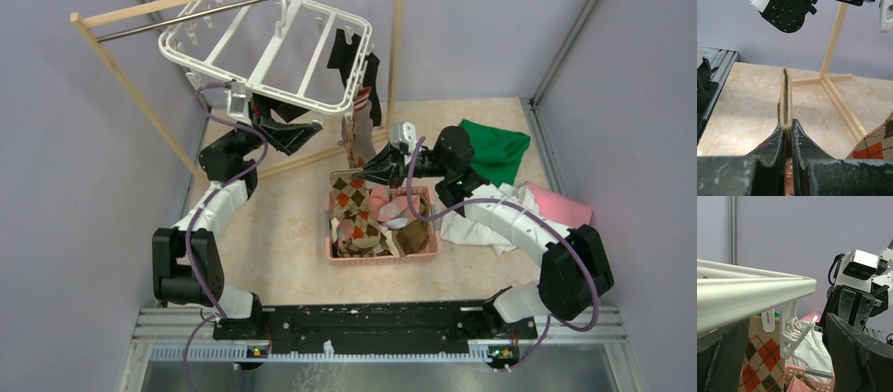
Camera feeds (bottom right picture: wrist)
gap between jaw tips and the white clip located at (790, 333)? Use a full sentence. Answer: The gap from the gripper tips to the white clip located at (790, 333) is around 1.5 cm.
